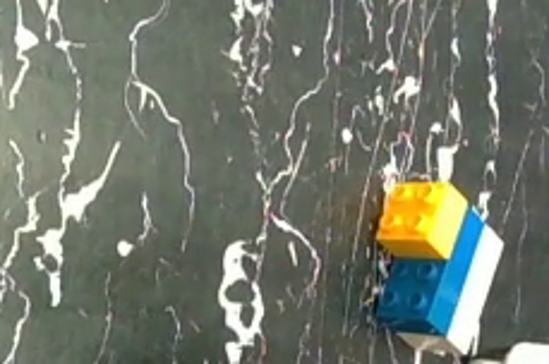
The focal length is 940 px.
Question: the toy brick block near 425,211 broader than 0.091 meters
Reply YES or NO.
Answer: NO

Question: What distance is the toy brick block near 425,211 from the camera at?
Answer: 0.442 meters

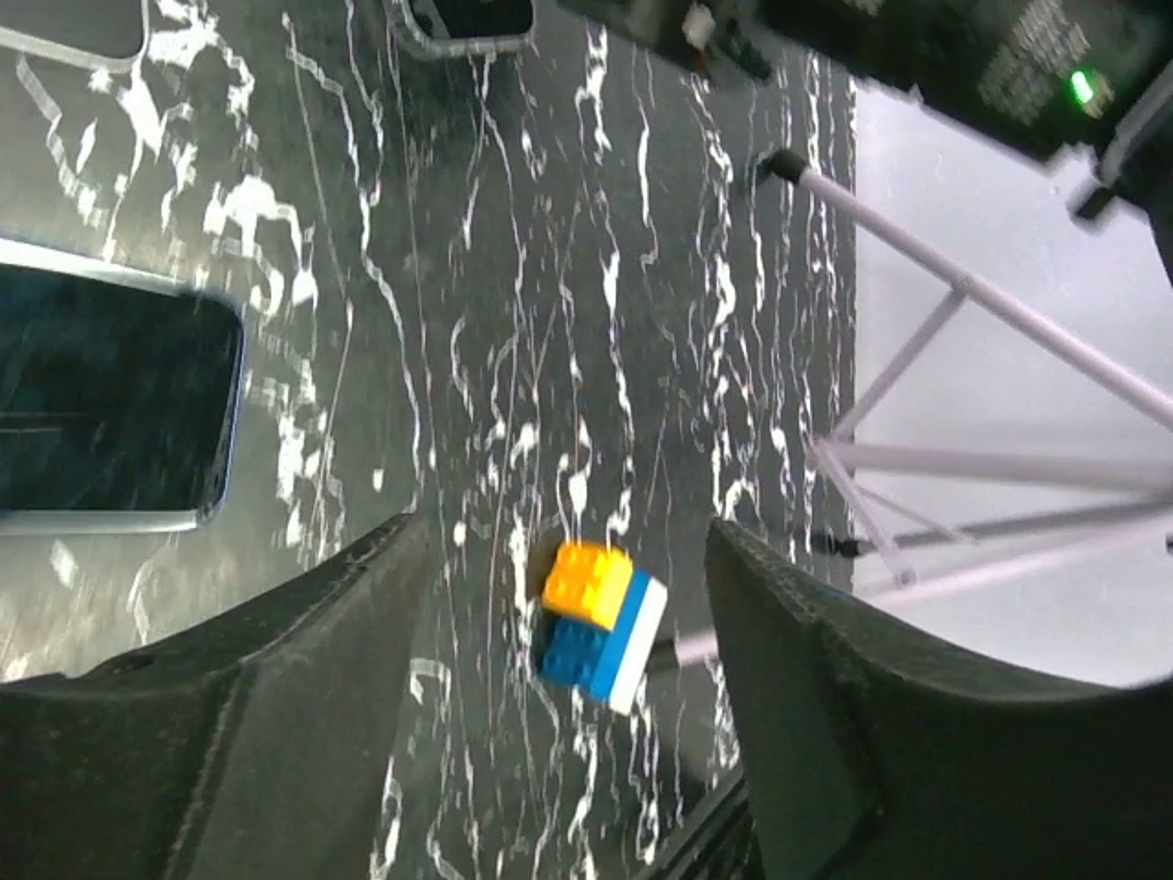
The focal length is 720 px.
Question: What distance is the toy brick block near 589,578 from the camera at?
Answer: 0.337 meters

